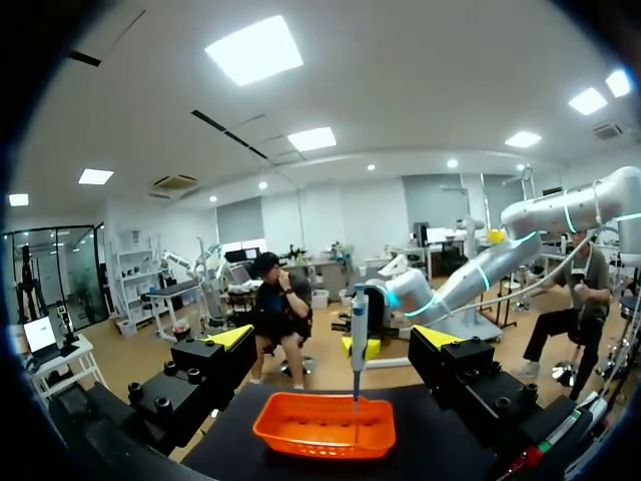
Q1. How far is the surface at column 271, row 79 from where the picture was taken? I need it in cm. Number only.
A1. 135

Q2. What's the camera depth reading for the surface at column 498, row 316? I need it in cm. Number only.
A2. 171

Q3. distance camera the surface at column 324, row 225
I need it in cm. Number only.
A3. 513

Q4. Find which of the surface at column 355, row 189 and the surface at column 400, row 375 lies farther from the camera.
A4. surface at column 355, row 189

Q5. Compare the depth of the surface at column 312, row 275 and the surface at column 363, row 360; which is closer to the camera?
A5. surface at column 363, row 360

